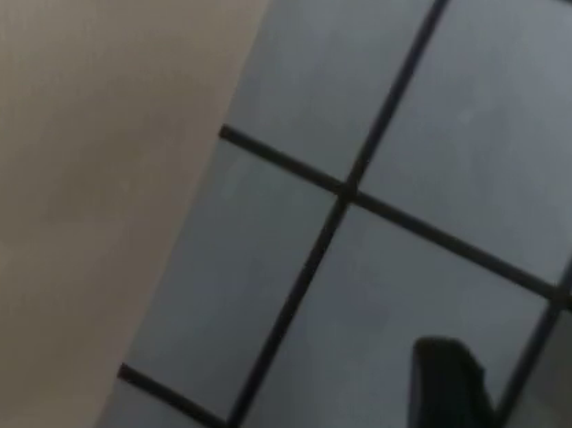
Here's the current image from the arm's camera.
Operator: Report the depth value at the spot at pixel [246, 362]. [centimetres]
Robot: ~19 centimetres
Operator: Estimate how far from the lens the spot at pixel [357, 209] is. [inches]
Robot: ~7 inches
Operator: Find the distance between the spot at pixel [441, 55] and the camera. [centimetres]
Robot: ~19 centimetres
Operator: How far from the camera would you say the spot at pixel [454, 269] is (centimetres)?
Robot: ~18 centimetres
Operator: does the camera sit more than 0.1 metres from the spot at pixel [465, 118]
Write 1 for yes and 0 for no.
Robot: 1
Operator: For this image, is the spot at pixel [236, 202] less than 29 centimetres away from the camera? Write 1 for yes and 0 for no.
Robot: 1
